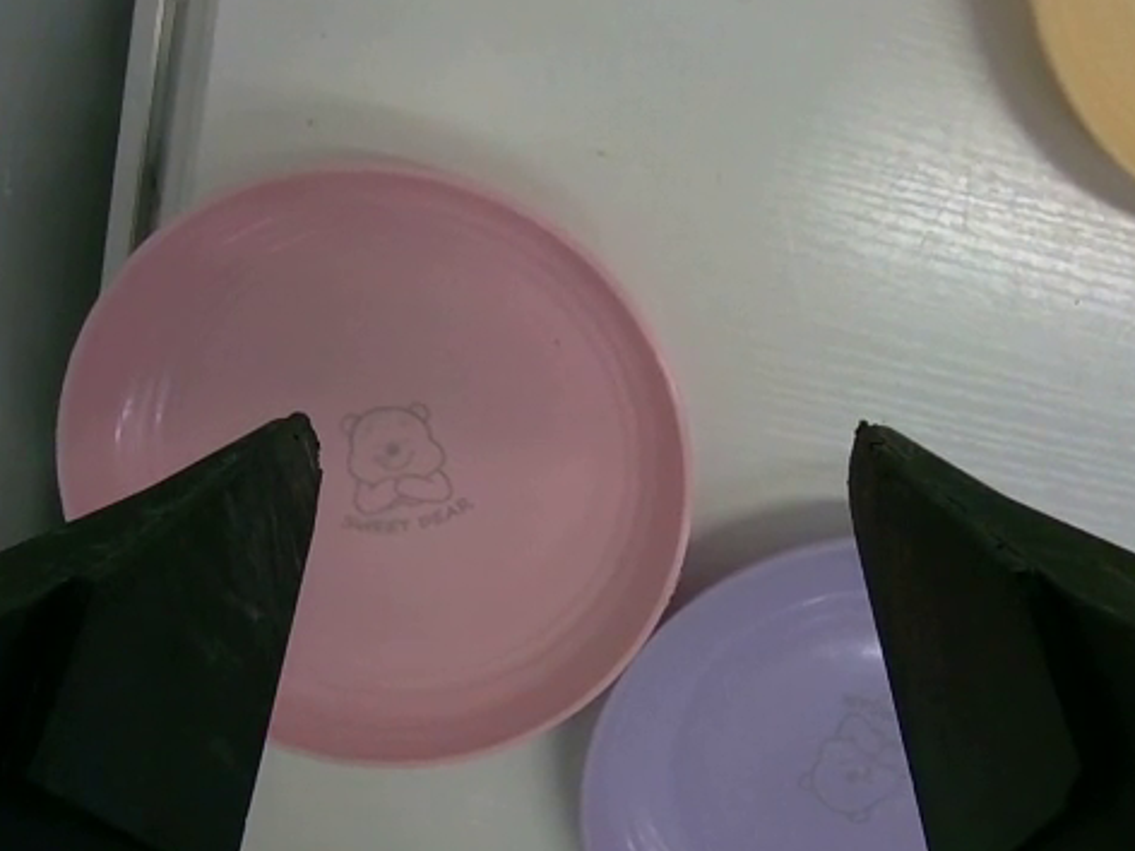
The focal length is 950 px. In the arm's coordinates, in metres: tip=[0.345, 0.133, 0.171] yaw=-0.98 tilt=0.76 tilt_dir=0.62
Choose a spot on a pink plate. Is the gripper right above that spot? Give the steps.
Pink plate: pixel (482, 385)
Where the gripper would land: (620, 331)
Offset right in the picture: about -0.046 m
Offset up in the picture: about -0.020 m
Picture right, in the arm's axes = (cos(yaw), sin(yaw)) = (cos(-0.98), sin(-0.98)) = (0.557, -0.830)
Picture up, in the arm's axes = (-sin(yaw), cos(yaw)) = (0.830, 0.557)
Move = offset right * picture right + offset up * picture up = -0.046 * (0.557, -0.830) + (-0.020) * (0.830, 0.557) = (-0.042, 0.027) m
Target = tip + move = (0.345, 0.133) + (-0.042, 0.027) = (0.303, 0.160) m
Distance to move = sqrt((-0.042)^2 + 0.027^2) = 0.050 m
Lined up (within 0.02 m)? 0.050 >= 0.02, so no
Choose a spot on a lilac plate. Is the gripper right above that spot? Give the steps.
Lilac plate: pixel (749, 782)
Where the gripper would land: (620, 331)
Offset right in the picture: about 0.044 m
Offset up in the picture: about -0.163 m
Picture right, in the arm's axes = (cos(yaw), sin(yaw)) = (cos(-0.98), sin(-0.98)) = (0.557, -0.830)
Picture up, in the arm's axes = (-sin(yaw), cos(yaw)) = (0.830, 0.557)
Move = offset right * picture right + offset up * picture up = 0.044 * (0.557, -0.830) + (-0.163) * (0.830, 0.557) = (-0.111, -0.127) m
Target = tip + move = (0.345, 0.133) + (-0.111, -0.127) = (0.234, 0.006) m
Distance to move = sqrt((-0.111)^2 + (-0.127)^2) = 0.169 m
Lined up (within 0.02 m)? 0.169 >= 0.02, so no
